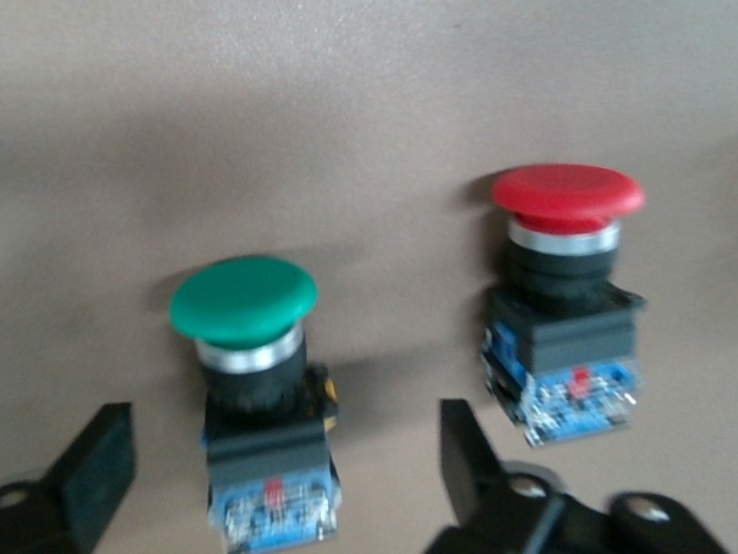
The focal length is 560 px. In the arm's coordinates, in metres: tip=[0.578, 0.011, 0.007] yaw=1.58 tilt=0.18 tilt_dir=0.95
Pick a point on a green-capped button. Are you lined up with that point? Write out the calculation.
Green-capped button: at (240, 302)
Going straight down, the gripper lands at: (286, 413)
Error right in the image ≈ -0.012 m
Error up in the image ≈ 0.041 m
Image right, in the arm's axes = (cos(yaw), sin(yaw)) = (cos(1.58), sin(1.58)) = (-0.009, 1.000)
Image up, in the arm's axes = (-sin(yaw), cos(yaw)) = (-1.000, -0.009)
Move = error right × image right + error up × image up = -0.012 × (-0.009, 1.000) + 0.041 × (-1.000, -0.009) = (-0.041, -0.012) m
Goal = tip + move = (0.578, 0.011) + (-0.041, -0.012) = (0.537, -0.001) m
Distance to move = √((-0.041)² + (-0.012)²) = 0.043 m
Lined up (within 0.02 m)? 0.043 ≥ 0.02, so no
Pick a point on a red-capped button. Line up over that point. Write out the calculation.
Red-capped button: at (554, 197)
Going straight down, the gripper lands at: (286, 413)
Error right in the image ≈ 0.070 m
Error up in the image ≈ 0.065 m
Image right, in the arm's axes = (cos(yaw), sin(yaw)) = (cos(1.58), sin(1.58)) = (-0.009, 1.000)
Image up, in the arm's axes = (-sin(yaw), cos(yaw)) = (-1.000, -0.009)
Move = error right × image right + error up × image up = 0.070 × (-0.009, 1.000) + 0.065 × (-1.000, -0.009) = (-0.066, 0.069) m
Goal = tip + move = (0.578, 0.011) + (-0.066, 0.069) = (0.512, 0.080) m
Distance to move = √((-0.066)² + 0.069²) = 0.095 m
Lined up before moving (within 0.02 m)? 0.095 ≥ 0.02, so no
